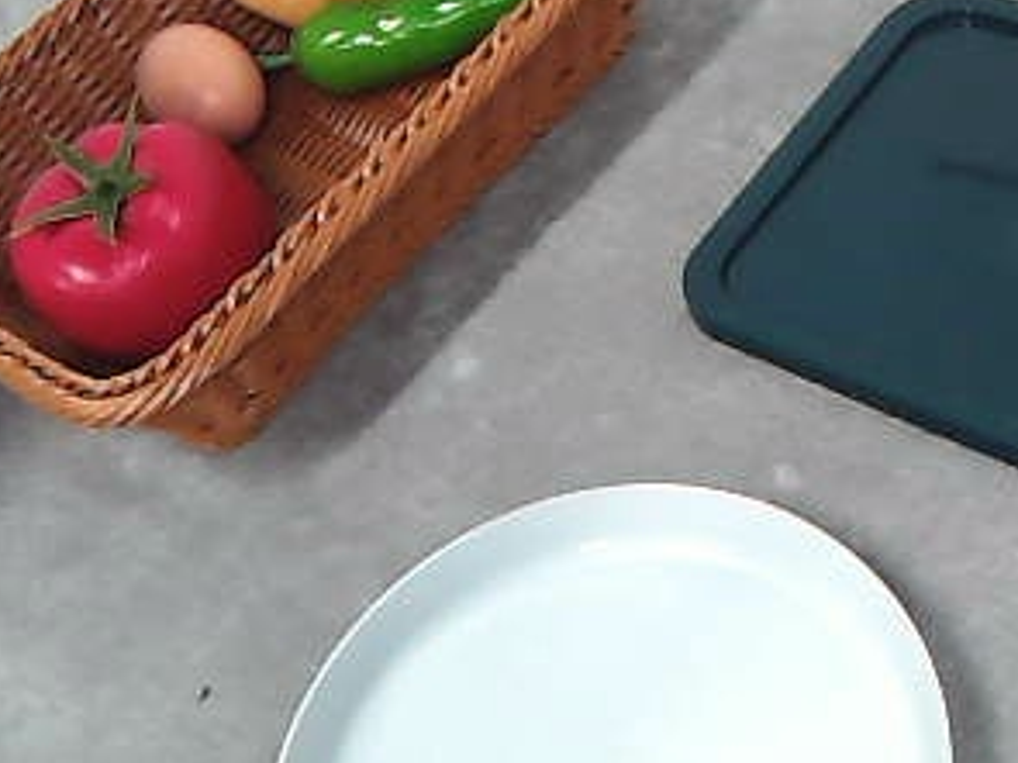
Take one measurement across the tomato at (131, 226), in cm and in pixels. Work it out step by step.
True size: about 8.3 cm
Endpoints: (43, 315), (216, 142)
Apparent size = sqrt((216 - 43)^2 + (315 - 142)^2) = 245 px
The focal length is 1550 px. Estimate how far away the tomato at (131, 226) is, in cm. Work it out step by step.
Distance = focal length * true size / apparent size = 1550 * 8.3 / 245 = 52.5 cm
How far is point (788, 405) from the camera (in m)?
0.48
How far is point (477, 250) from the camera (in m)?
0.55
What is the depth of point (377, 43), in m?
0.57
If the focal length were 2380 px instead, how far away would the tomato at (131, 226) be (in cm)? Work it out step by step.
Distance = focal length * true size / apparent size = 2380 * 8.3 / 245 = 80.6 cm
